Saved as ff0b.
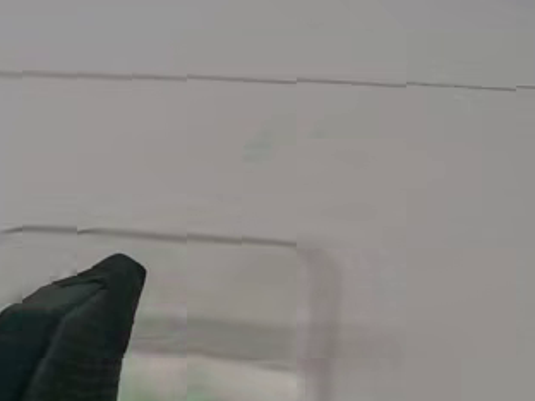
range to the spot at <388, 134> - 0.295m
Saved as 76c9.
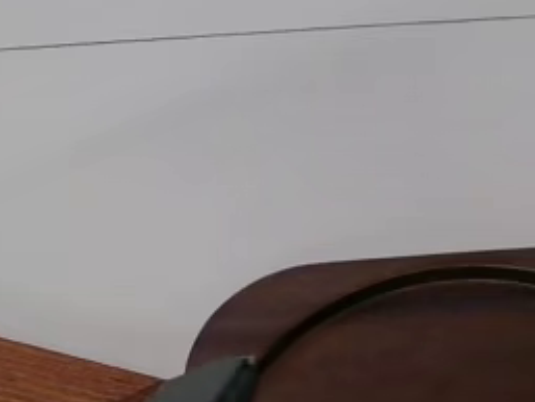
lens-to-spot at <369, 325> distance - 0.140m
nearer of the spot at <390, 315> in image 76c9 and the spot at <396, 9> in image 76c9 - the spot at <390, 315> in image 76c9
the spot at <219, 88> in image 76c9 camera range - 0.204m
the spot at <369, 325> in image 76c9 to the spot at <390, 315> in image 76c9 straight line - 0.004m
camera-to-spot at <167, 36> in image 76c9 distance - 0.223m
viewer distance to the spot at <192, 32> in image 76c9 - 0.222m
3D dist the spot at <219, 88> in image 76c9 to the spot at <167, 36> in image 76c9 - 0.028m
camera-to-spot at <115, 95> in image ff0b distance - 0.335m
